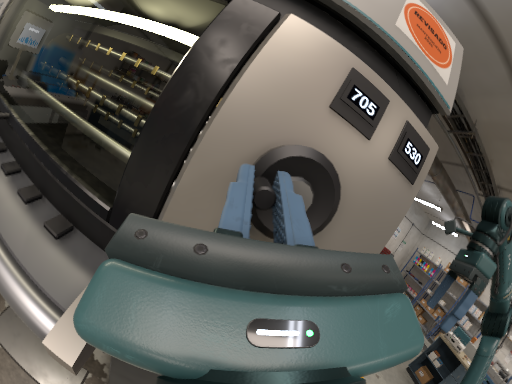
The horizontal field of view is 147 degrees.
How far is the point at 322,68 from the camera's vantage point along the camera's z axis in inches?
6.79

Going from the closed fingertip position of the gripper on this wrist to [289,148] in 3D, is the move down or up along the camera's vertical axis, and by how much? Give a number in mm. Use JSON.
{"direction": "up", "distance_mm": 26}

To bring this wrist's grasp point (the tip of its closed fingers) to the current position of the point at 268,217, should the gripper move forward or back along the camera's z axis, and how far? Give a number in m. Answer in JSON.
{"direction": "forward", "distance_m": 0.020}

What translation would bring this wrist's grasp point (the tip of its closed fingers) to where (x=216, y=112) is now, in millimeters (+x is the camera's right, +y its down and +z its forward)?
(-44, -68, 30)

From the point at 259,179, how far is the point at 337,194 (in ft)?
0.24

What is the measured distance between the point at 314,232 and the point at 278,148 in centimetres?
8.4

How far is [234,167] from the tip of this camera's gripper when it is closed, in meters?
0.05

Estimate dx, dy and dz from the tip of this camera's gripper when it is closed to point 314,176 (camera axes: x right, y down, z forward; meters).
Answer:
(0.045, -0.004, 0.015)

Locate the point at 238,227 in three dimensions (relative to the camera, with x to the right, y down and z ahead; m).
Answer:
(-0.008, 0.016, 0.087)

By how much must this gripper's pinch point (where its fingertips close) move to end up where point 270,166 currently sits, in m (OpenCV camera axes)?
(0.006, -0.011, 0.007)

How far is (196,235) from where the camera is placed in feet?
0.20

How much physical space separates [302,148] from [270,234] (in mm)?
80

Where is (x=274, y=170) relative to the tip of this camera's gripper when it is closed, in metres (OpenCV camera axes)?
(0.010, -0.008, 0.010)

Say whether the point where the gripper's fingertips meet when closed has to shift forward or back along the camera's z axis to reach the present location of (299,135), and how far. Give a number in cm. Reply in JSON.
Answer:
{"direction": "forward", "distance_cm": 3.7}

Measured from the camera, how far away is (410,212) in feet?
18.20

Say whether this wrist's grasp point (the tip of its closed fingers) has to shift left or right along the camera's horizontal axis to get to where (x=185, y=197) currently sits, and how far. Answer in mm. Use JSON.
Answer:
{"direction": "left", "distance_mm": 79}

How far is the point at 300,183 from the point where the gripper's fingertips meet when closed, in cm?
3.4

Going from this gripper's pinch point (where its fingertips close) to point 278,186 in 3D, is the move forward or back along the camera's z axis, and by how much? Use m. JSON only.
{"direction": "back", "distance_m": 0.020}

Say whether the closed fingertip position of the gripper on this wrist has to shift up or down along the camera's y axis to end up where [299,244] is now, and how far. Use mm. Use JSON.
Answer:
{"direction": "down", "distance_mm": 33}

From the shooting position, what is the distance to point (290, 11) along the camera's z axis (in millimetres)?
182
